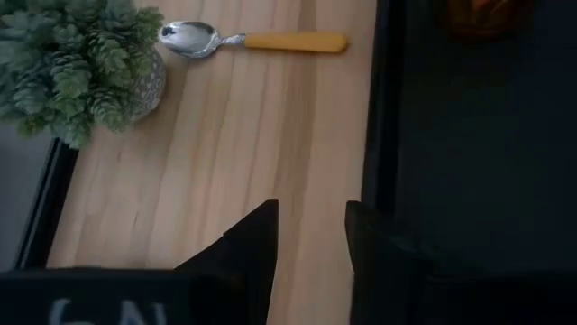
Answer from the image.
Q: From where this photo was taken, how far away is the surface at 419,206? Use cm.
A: 20.1 cm.
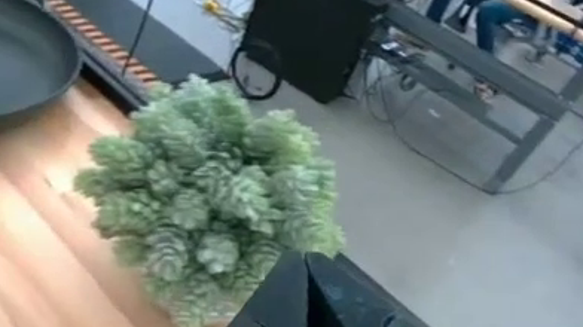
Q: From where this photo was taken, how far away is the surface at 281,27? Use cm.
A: 242.9 cm.
